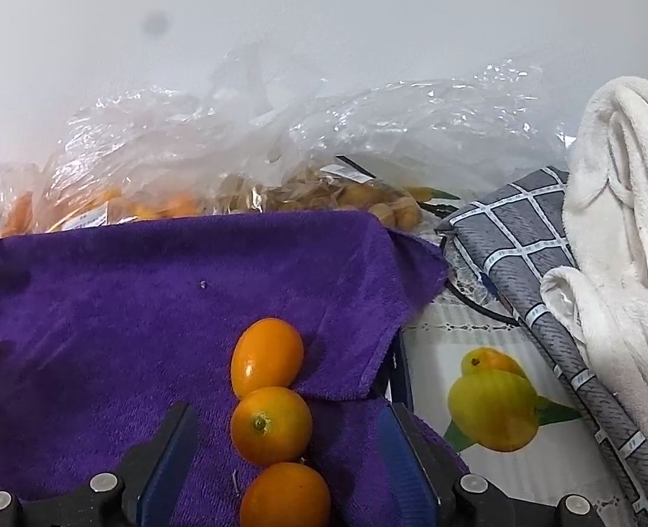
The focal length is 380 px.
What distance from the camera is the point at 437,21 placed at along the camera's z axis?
277 millimetres

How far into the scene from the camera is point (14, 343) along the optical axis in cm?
19.2

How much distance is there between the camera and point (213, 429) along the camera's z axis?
150mm

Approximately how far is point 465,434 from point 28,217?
38.4 cm

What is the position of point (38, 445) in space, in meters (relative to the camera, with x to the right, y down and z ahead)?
(-0.147, 0.089, 0.134)

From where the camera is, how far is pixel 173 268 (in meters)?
0.248

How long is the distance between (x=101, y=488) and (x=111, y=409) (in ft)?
0.384

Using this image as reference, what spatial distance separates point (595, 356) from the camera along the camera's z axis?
0.138 m

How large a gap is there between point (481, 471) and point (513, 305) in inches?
3.62

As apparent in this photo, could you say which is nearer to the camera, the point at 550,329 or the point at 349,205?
the point at 550,329

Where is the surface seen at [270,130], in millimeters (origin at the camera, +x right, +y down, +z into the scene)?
(-37, -99, 263)

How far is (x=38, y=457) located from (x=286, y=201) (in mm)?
227

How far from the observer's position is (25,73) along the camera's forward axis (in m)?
0.277

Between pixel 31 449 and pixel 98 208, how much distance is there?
0.681ft

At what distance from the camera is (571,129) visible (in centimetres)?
24.5

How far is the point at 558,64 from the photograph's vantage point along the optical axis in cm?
28.3

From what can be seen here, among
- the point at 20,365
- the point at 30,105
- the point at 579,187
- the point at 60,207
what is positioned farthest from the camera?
the point at 30,105

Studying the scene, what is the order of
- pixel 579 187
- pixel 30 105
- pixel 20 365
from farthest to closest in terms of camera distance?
1. pixel 30 105
2. pixel 579 187
3. pixel 20 365

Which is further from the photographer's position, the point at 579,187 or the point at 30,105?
the point at 30,105

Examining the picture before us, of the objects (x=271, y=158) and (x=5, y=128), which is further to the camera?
(x=5, y=128)

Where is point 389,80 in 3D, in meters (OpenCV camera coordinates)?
(0.062, -0.169, 0.312)

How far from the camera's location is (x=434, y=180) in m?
0.291

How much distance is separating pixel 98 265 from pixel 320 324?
18.2 cm
